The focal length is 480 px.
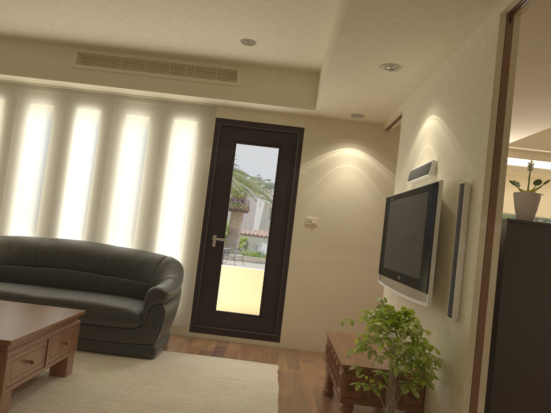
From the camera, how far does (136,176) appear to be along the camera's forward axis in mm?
5357

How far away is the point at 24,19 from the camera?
457 cm

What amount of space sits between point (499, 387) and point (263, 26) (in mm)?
3227

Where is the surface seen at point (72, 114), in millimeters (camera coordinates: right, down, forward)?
(-2292, -1038, 5399)

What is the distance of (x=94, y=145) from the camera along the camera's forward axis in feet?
17.6

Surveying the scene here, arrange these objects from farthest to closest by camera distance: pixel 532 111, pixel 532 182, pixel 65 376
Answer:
pixel 532 182 → pixel 532 111 → pixel 65 376

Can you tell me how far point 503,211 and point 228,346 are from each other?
4.49 metres

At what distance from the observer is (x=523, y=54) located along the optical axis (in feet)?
10.2

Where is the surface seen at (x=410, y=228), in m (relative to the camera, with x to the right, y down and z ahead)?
(0.94, 0.16, 3.34)

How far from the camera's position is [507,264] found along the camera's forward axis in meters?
2.70

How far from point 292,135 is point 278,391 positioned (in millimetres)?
2791

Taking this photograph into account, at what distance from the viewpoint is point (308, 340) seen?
527cm

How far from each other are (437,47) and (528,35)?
1.77 ft

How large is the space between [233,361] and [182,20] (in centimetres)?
314

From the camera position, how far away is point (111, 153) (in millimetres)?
5372

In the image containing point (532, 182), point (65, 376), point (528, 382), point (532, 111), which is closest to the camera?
point (528, 382)

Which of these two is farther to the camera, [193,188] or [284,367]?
[193,188]

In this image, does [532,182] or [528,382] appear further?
[532,182]

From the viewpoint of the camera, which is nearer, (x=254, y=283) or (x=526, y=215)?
(x=526, y=215)

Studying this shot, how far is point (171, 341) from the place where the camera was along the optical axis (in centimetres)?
496

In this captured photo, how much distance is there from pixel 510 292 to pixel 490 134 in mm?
906

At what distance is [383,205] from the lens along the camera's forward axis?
5.34 m

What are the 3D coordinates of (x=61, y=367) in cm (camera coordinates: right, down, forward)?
(-160, 120, 356)
